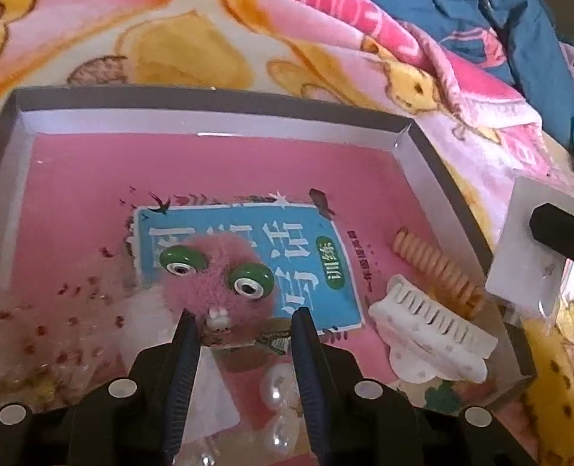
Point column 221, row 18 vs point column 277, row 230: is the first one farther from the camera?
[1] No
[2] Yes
2
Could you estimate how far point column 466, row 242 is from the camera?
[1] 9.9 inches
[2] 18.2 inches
1
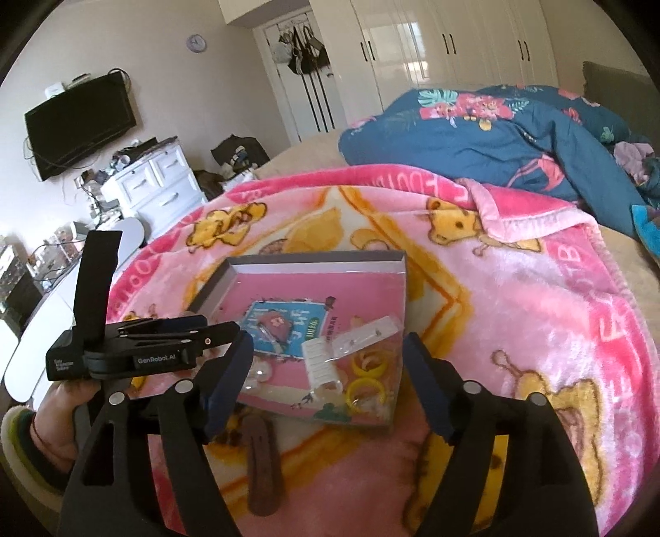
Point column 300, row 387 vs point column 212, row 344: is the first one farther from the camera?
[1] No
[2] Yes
2
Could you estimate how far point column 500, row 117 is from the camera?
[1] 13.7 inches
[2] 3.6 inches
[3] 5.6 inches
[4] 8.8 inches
1
